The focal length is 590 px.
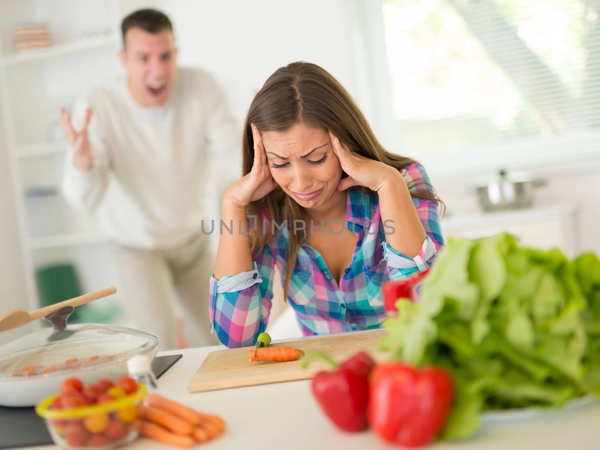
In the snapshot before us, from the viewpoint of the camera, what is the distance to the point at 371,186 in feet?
4.87

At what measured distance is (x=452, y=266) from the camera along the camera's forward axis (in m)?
0.76

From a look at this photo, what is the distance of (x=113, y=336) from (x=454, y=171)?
271cm

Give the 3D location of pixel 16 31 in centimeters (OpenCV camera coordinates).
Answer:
(-173, -118, 360)

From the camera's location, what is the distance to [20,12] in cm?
372

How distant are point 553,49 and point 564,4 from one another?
242mm

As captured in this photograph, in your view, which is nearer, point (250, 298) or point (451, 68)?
point (250, 298)

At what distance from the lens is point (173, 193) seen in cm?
293

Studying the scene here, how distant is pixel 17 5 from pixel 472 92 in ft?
9.39

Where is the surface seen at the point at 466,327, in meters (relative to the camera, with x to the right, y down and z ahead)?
(0.21, 0.13, 0.74)

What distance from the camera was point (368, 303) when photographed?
63.6 inches

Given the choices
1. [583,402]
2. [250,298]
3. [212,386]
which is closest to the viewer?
[583,402]

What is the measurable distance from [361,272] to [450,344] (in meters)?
0.88

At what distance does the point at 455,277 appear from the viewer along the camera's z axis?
75cm

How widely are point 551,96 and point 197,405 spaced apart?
3.08 m

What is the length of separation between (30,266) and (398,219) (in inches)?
119

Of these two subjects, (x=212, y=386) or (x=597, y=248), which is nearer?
(x=212, y=386)

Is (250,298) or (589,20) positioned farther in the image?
(589,20)

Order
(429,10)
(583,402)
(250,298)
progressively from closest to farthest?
(583,402) < (250,298) < (429,10)

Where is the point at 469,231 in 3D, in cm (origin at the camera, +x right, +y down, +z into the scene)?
(85, 3, 296)

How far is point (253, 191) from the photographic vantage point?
154 cm

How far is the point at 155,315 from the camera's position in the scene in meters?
2.85

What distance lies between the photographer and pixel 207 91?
2.87m
